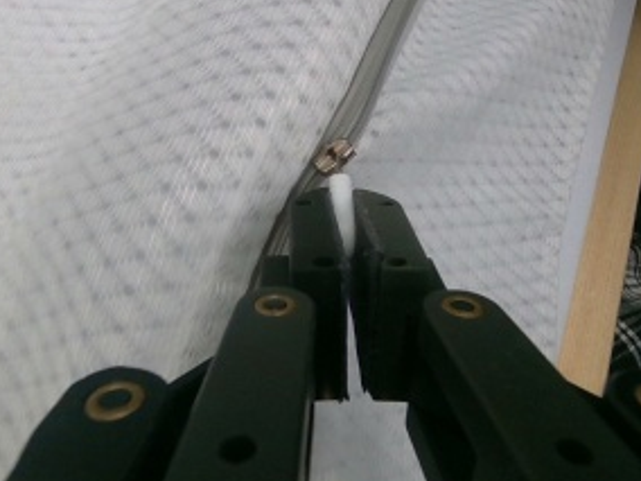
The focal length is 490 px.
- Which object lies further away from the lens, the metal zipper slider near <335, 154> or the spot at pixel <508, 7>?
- the spot at pixel <508, 7>
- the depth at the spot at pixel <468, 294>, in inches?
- ~3.1 inches
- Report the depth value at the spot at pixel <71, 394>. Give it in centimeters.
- ~6.1 centimeters
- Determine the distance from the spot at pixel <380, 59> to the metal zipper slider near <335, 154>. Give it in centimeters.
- ~3.8 centimeters
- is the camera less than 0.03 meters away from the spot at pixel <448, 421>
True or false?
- false
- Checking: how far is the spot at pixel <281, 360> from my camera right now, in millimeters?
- ~65 millimeters
